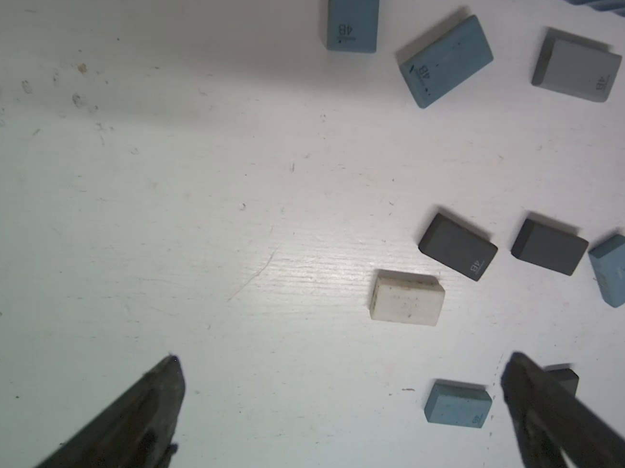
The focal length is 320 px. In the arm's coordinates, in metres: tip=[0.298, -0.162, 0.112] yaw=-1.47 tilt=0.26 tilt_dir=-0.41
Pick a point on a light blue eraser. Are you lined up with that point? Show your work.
Light blue eraser: pixel (614, 261)
Spot straight below the gripper: (323, 235)
Gap right in the picture ~ 0.196 m
Gap up in the picture ~ -0.025 m
Picture right, in the arm's axes = (cos(yaw), sin(yaw)) = (cos(-1.47), sin(-1.47)) = (0.101, -0.995)
Picture up, in the arm's axes = (-sin(yaw), cos(yaw)) = (0.995, 0.101)
Move = gap right * picture right + gap up * picture up = 0.196 * (0.101, -0.995) + (-0.025) * (0.995, 0.101) = (-0.005, -0.198) m
Target = tip + move = (0.298, -0.162) + (-0.005, -0.198) = (0.293, -0.360) m
Distance to move = sqrt((-0.005)**2 + (-0.198)**2) = 0.198 m
Lined up (within 0.02 m)? 0.198 >= 0.02, so no
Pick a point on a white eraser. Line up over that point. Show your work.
White eraser: pixel (406, 302)
Spot straight below the gripper: (323, 235)
Gap right in the picture ~ 0.052 m
Gap up in the picture ~ -0.041 m
Picture right, in the arm's axes = (cos(yaw), sin(yaw)) = (cos(-1.47), sin(-1.47)) = (0.101, -0.995)
Picture up, in the arm's axes = (-sin(yaw), cos(yaw)) = (0.995, 0.101)
Move = gap right * picture right + gap up * picture up = 0.052 * (0.101, -0.995) + (-0.041) * (0.995, 0.101) = (-0.036, -0.056) m
Target = tip + move = (0.298, -0.162) + (-0.036, -0.056) = (0.262, -0.218) m
Distance to move = sqrt((-0.036)**2 + (-0.056)**2) = 0.067 m
Already lined up (within 0.02 m)? 0.067 >= 0.02, so no
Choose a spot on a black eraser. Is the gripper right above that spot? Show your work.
Black eraser: pixel (451, 244)
Spot straight below the gripper: (323, 235)
Gap right in the picture ~ 0.079 m
Gap up in the picture ~ -0.006 m
Picture right, in the arm's axes = (cos(yaw), sin(yaw)) = (cos(-1.47), sin(-1.47)) = (0.101, -0.995)
Picture up, in the arm's axes = (-sin(yaw), cos(yaw)) = (0.995, 0.101)
Move = gap right * picture right + gap up * picture up = 0.079 * (0.101, -0.995) + (-0.006) * (0.995, 0.101) = (0.002, -0.079) m
Target = tip + move = (0.298, -0.162) + (0.002, -0.079) = (0.300, -0.241) m
Distance to move = sqrt(0.002**2 + (-0.079)**2) = 0.079 m
Lined up (within 0.02 m)? 0.079 >= 0.02, so no
